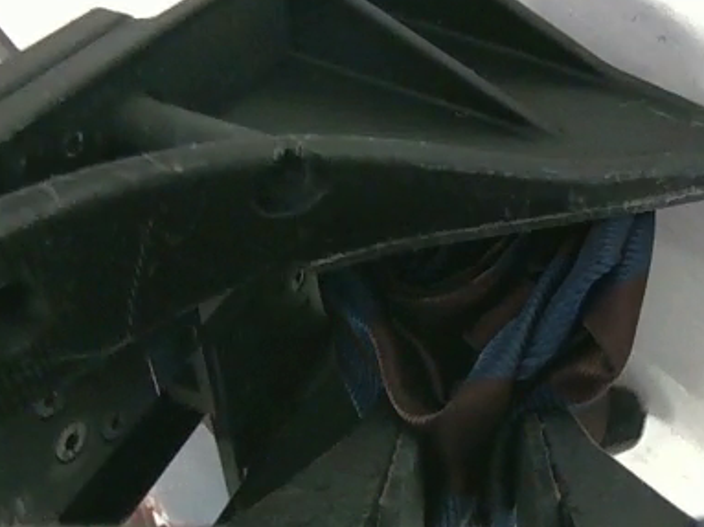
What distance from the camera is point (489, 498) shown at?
0.405 ft

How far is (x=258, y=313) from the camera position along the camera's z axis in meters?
0.147

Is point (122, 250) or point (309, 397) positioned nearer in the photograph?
point (122, 250)

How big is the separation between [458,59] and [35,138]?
71 mm

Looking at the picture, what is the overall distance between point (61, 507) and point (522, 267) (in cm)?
7.9

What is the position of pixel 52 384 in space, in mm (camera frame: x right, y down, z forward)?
(-30, 12, 87)

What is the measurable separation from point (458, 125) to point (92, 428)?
0.072 metres

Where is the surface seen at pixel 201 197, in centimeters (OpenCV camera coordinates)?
(-1.5, -0.7, 8.9)

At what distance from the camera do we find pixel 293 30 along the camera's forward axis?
12.9 cm

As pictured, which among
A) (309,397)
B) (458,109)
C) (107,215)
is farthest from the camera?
(309,397)

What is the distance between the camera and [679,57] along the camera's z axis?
0.134 m

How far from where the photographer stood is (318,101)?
12.3cm

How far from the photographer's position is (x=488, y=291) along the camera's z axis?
0.129 metres

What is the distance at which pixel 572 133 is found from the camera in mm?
120

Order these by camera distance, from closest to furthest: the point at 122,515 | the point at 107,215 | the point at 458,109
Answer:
the point at 107,215, the point at 458,109, the point at 122,515

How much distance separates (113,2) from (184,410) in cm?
24.0

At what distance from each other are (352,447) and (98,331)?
0.036m

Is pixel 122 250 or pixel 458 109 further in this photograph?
pixel 458 109

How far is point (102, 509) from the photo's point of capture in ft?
0.450

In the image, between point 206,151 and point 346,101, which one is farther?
point 346,101

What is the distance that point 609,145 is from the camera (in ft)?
0.388

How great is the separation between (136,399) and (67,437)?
0.017 meters

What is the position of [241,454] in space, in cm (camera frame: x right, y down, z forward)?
(-2.1, 3.7, 15.8)
